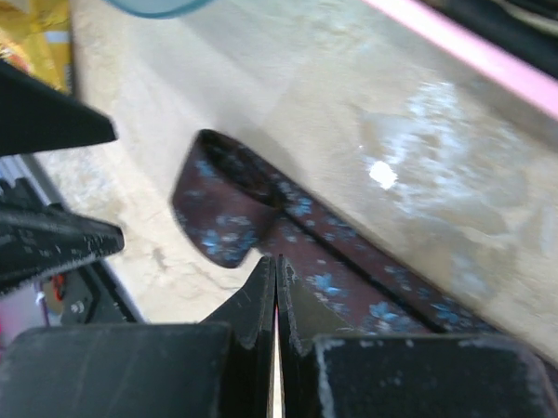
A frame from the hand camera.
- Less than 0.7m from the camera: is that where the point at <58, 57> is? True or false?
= True
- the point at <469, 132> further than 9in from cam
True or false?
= False
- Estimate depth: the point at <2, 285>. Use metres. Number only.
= 0.132
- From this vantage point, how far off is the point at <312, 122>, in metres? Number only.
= 0.202
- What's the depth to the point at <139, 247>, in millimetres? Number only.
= 331
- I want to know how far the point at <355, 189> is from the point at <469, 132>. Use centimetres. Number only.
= 5.9
